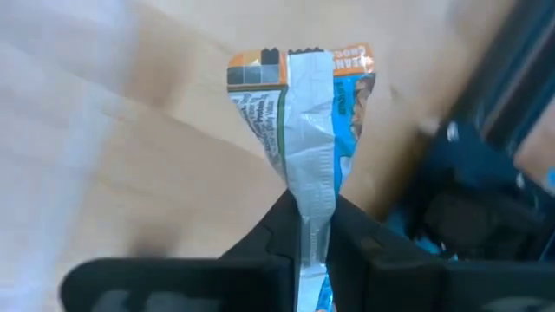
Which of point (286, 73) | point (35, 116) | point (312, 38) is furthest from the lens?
point (312, 38)

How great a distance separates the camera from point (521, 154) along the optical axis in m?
0.24

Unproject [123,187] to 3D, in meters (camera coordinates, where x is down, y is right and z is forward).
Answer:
(0.017, -0.086, 0.156)

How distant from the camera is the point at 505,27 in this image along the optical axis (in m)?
0.21

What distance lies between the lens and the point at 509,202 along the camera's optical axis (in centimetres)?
18.2

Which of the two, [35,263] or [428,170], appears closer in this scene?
[35,263]

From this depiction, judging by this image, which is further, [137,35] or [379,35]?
[379,35]

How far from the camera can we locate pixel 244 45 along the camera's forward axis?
0.504 feet

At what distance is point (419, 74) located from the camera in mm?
198

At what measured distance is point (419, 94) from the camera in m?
0.20

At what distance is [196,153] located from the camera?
16.3 cm

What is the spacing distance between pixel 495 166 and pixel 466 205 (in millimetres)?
61

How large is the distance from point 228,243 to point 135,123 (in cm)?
9.7

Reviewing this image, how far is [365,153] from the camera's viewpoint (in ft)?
0.67

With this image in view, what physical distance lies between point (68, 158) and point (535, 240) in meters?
0.26

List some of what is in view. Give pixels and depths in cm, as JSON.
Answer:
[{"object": "blue granola bar", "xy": [303, 113], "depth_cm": 7.6}]

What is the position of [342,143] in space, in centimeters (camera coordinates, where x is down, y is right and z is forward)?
(-0.4, 1.8, 7.8)

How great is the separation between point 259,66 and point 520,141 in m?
0.24
